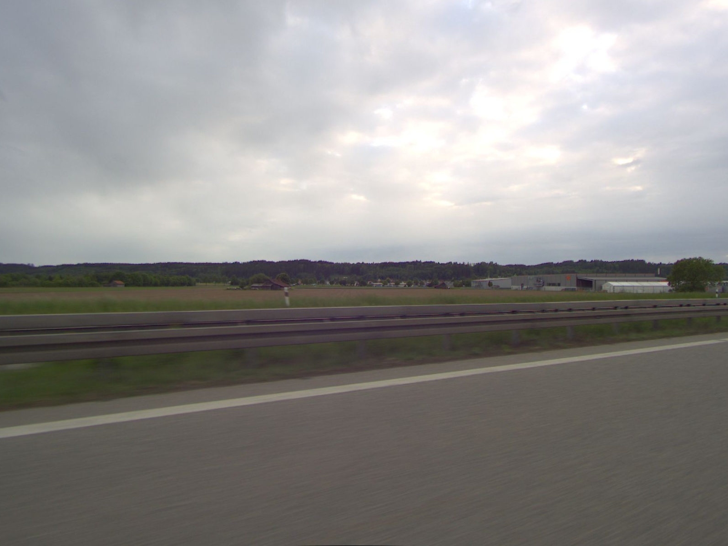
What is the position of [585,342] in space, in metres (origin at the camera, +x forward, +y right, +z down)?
(10.25, 5.01, 1.51)

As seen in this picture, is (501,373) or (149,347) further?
(501,373)

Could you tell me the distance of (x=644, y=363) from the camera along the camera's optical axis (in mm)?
8107

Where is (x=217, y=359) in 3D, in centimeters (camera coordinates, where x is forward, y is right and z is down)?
(731, -242, 136)

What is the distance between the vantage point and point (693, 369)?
769 centimetres

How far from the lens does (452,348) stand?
889 centimetres

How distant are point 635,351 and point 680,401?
4.21m

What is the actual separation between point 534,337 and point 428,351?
11.8 ft

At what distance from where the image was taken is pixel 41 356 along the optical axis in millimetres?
5149

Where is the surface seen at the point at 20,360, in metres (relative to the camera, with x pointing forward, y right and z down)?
(5.00, -3.91, 0.95)

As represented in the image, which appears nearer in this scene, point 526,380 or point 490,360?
point 526,380

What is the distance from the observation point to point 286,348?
8045 millimetres

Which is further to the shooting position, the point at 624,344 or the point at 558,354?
the point at 624,344

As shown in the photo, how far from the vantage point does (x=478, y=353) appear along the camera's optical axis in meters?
8.39

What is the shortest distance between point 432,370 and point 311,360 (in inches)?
77.9

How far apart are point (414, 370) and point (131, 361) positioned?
14.2ft

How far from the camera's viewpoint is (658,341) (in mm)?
10836

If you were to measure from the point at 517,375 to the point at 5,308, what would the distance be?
20105 millimetres

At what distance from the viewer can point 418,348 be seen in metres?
8.59

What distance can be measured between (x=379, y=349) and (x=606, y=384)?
3695 mm

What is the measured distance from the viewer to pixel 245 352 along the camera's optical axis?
676 centimetres

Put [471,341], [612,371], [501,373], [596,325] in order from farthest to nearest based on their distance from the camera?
1. [596,325]
2. [471,341]
3. [612,371]
4. [501,373]

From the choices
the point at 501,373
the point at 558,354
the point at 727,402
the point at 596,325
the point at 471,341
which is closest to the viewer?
the point at 727,402
